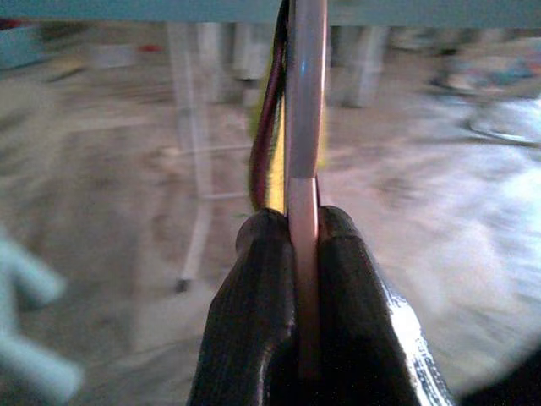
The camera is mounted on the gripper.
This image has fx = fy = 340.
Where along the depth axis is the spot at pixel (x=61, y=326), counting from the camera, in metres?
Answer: 0.844 metres.
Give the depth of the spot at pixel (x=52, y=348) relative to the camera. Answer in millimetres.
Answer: 820 millimetres.
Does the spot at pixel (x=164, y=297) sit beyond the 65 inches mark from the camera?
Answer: Nope.
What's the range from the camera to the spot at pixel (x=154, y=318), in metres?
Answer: 0.860 metres.
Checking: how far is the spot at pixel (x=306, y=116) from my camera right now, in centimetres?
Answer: 7.9 centimetres.
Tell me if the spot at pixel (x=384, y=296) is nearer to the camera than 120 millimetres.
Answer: Yep.
